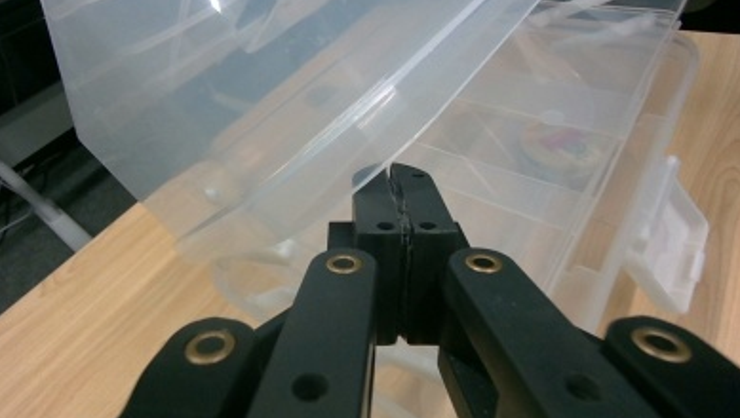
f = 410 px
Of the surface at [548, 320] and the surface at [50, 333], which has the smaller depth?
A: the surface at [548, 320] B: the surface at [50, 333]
A: the surface at [548, 320]
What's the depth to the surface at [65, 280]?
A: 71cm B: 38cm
B: 38cm
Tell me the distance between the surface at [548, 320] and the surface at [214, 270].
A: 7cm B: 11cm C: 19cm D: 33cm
D: 33cm
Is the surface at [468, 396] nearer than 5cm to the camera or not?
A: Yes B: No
B: No
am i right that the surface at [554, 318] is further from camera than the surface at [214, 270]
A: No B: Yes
A: No
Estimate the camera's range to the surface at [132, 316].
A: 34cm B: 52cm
A: 34cm
